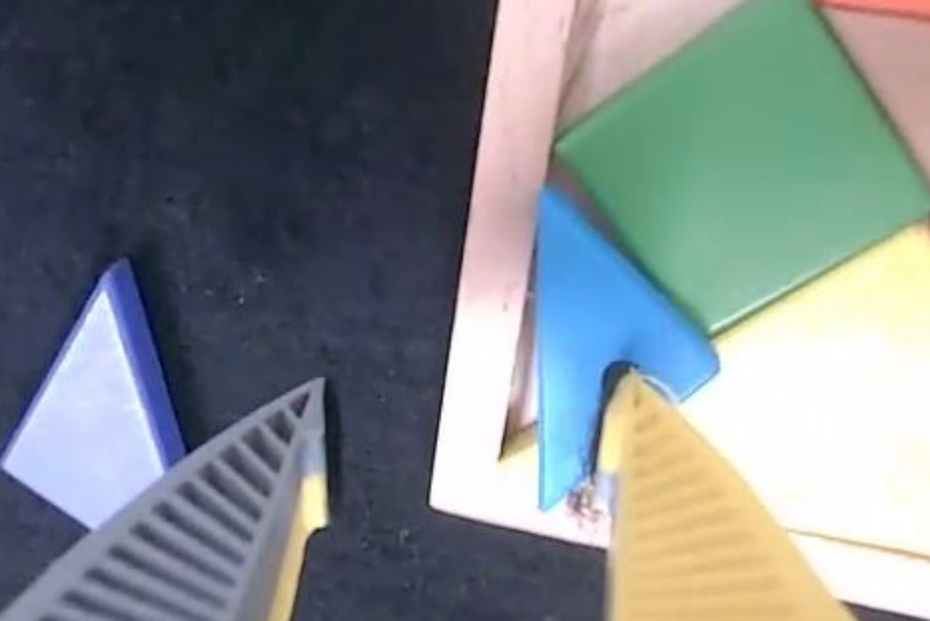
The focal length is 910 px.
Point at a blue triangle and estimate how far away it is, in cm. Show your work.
Position in the image: (587, 324)
Opposite edges: (533, 348), (708, 340)
Apparent size = √((708 − 533)² + (348 − 340)²) = 175 px
Physical size ≈ 2.4 cm
Depth = focal length × physical size / apparent size = 910 × 2.4 / 175 = 12.5 cm
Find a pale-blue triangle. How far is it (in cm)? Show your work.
Position in the image: (98, 400)
Opposite edges: (53, 364), (181, 435)
Apparent size = √((181 − 53)² + (435 − 364)²) = 146 px
Physical size ≈ 2.5 cm
Depth = focal length × physical size / apparent size = 910 × 2.5 / 146 = 15.6 cm
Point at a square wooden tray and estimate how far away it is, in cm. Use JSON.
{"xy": [491, 184], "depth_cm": 13.2}
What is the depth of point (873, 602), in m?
0.140
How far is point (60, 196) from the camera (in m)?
0.152
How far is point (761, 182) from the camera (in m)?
0.121
